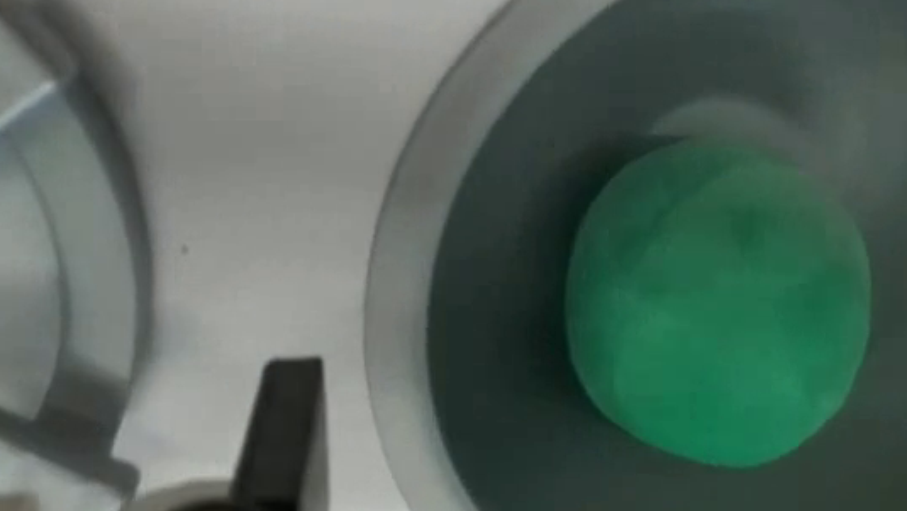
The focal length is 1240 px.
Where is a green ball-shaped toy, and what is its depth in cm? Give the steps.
Location: (721, 255)
Edges: (680, 455), (756, 152)
Size in the image = √((756 - 680)² + (455 - 152)²) = 312 px
Physical size ≈ 5.5 cm
Depth = focal length · physical size / size in the image = 1240 · 5.5 / 312 = 21.9 cm
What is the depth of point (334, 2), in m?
0.22
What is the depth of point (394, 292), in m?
0.23
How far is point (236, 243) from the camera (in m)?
0.23
